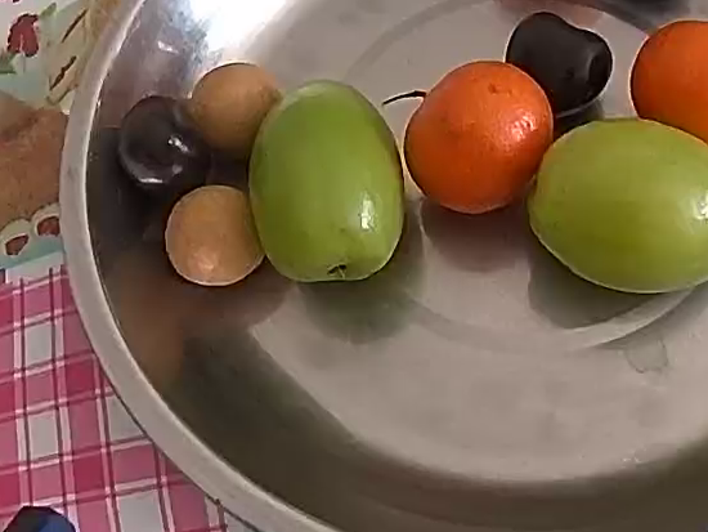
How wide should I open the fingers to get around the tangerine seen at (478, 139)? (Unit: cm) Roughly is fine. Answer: 3
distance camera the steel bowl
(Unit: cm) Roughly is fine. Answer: 18
